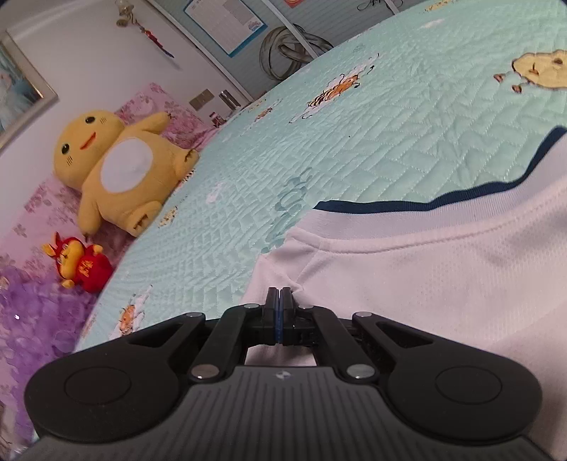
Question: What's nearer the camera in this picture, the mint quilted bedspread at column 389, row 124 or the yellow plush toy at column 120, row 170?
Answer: It looks like the mint quilted bedspread is nearer.

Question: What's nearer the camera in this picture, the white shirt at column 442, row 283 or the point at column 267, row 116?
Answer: It looks like the white shirt at column 442, row 283 is nearer.

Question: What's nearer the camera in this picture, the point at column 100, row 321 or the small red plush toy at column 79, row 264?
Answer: It looks like the point at column 100, row 321 is nearer.

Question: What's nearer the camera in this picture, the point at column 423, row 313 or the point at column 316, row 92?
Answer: It looks like the point at column 423, row 313 is nearer.

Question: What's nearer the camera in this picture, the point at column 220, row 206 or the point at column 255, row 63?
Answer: It looks like the point at column 220, row 206 is nearer.

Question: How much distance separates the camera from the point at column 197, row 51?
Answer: I'd say 168.6 centimetres.

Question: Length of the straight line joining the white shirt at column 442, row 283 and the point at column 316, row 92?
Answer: It comes to 44.2 centimetres.

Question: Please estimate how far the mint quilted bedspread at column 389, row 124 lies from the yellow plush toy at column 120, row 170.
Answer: About 90.5 centimetres apart.

